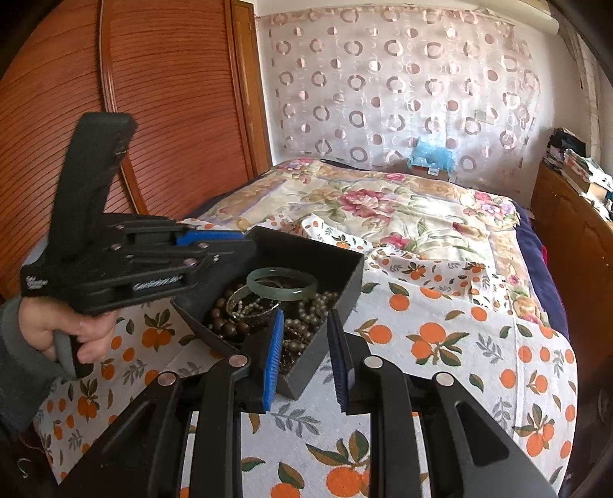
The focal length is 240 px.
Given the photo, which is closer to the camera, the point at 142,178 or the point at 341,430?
the point at 341,430

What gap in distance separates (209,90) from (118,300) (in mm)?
1176

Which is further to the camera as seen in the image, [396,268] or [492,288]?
[396,268]

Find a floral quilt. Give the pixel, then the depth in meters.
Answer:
[383,207], 0.952 meters

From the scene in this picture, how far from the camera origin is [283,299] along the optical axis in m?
0.206

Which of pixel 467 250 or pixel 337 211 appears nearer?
pixel 467 250

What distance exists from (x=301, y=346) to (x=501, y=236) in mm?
1003

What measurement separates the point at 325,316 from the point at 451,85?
1.941m

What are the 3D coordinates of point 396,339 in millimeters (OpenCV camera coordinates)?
(83, 74, 195)

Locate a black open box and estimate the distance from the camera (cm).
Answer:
(337,264), 21.8 cm

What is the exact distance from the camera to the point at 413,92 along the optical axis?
1319 mm

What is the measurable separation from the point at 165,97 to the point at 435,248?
3.893 ft

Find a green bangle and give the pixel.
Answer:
[282, 284]

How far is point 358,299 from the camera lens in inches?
9.30

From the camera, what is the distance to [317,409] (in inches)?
6.14

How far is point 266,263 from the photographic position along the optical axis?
0.878 feet

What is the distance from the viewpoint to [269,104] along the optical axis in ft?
6.174

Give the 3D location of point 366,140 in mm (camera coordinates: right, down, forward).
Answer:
(515, -985, 1754)

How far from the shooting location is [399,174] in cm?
118.3

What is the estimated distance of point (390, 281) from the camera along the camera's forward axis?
0.248 m
